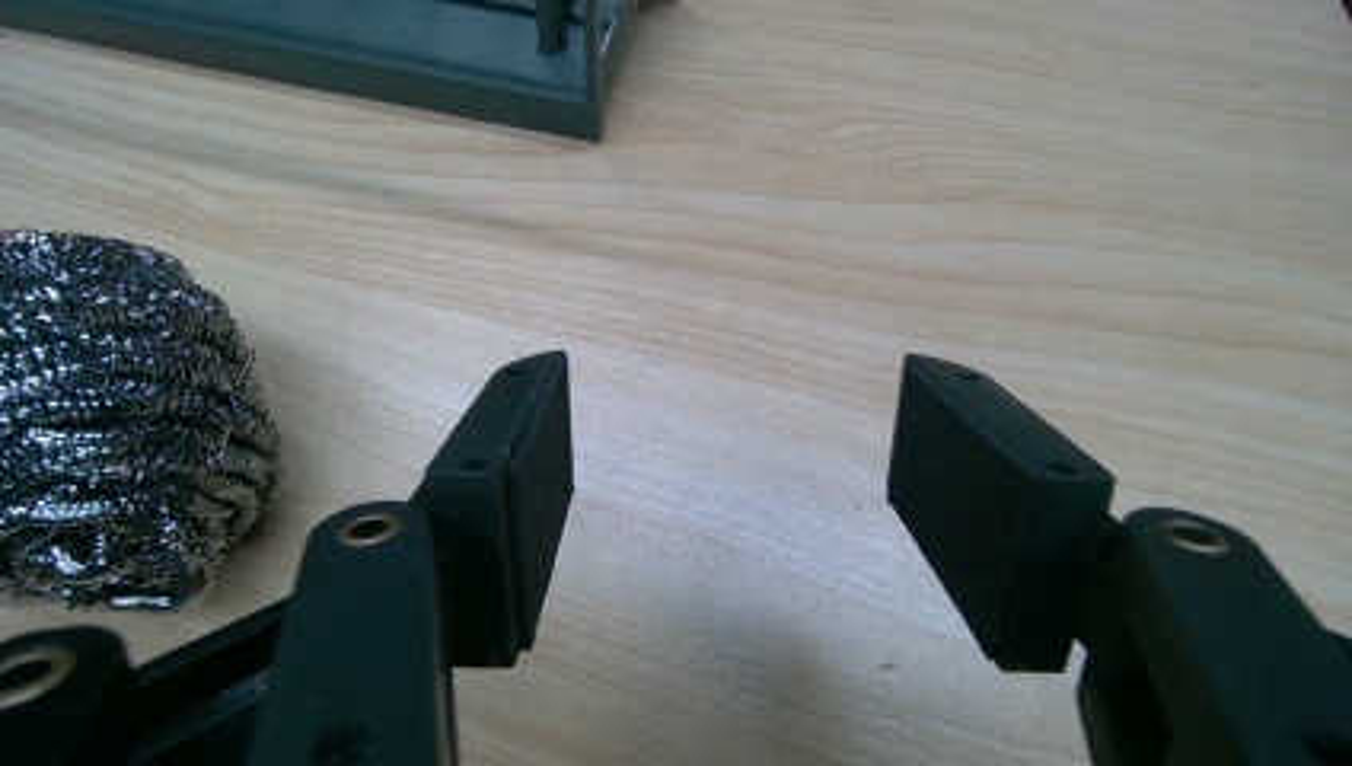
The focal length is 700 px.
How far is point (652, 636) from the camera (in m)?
0.127
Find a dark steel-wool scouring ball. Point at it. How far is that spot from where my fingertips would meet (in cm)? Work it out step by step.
Where the fingertips would meet: pixel (729, 423), depth ~ 11.2 cm
Dark steel-wool scouring ball: pixel (138, 432), depth ~ 10.6 cm
Forward = object depth - fingertip depth = 10.6 - 11.2 = -0.6 cm
Right of the fingertips ~ -9.1 cm
Down from the fingertips ~ 0.1 cm
Straight-line distance = sqrt(forward**2 + right**2 + down**2) = sqrt((-0.6)**2 + (-9.1)**2 + 0.1**2) = 9.1 cm
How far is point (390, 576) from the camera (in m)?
0.060
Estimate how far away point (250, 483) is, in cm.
12.0
